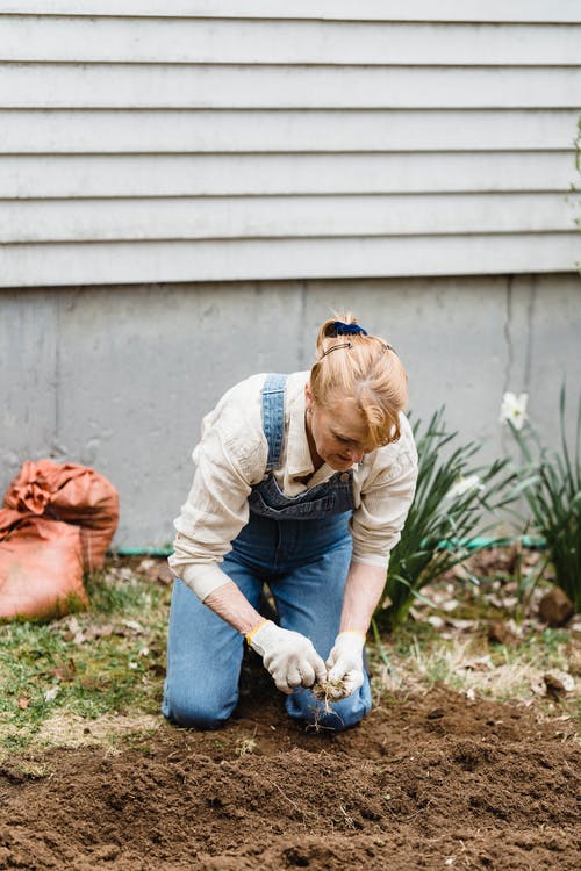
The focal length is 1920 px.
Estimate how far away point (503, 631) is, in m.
6.774
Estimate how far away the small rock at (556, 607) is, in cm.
699.7
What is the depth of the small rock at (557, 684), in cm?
613.8
